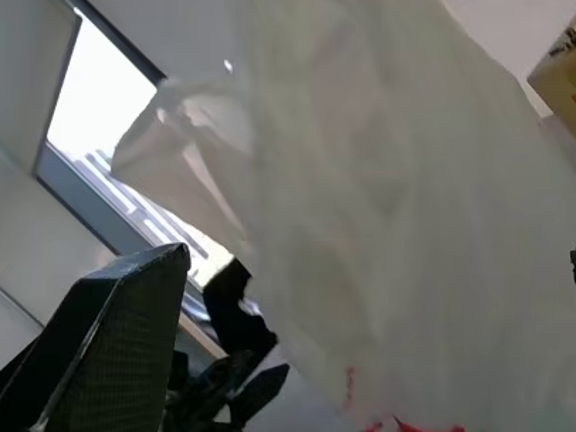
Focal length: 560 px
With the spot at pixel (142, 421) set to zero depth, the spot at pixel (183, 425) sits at 328 mm.
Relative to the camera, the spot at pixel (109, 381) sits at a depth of 72 mm.
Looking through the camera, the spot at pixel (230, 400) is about 418 mm away.
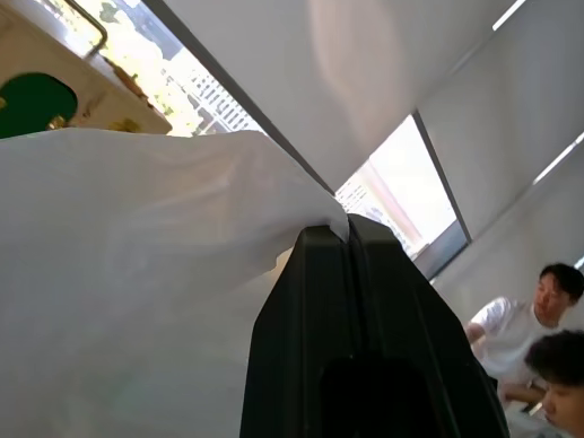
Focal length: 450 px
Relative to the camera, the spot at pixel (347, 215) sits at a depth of 95 mm.
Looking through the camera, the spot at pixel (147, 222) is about 108 mm away.
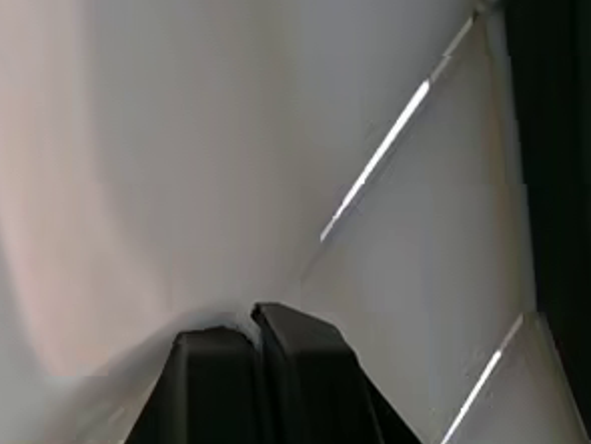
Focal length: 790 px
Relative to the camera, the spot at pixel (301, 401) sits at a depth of 73 mm.
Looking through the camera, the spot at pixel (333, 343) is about 85 mm away.
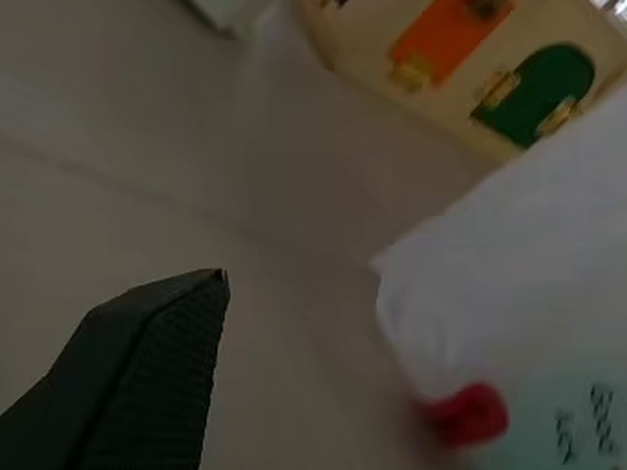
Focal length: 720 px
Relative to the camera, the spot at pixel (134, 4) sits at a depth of 316 mm.
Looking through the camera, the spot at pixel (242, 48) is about 364 mm away.
